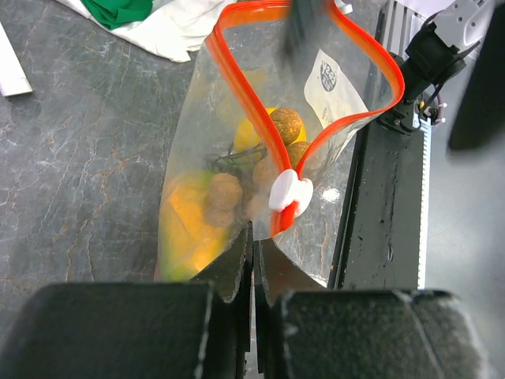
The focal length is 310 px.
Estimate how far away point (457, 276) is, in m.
0.467
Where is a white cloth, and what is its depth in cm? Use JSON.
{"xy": [177, 25], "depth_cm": 46.5}
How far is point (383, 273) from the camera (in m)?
0.428
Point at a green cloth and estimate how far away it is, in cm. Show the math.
Pixel: (113, 13)
Endpoints: (91, 15), (148, 15)
Size in the image = 148 - 91 = 57 px
Actual size: about 7.7 cm
Distance from the camera = focal length * actual size / size in the image = 310 * 7.7 / 57 = 41.9 cm
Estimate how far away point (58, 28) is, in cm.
42.2
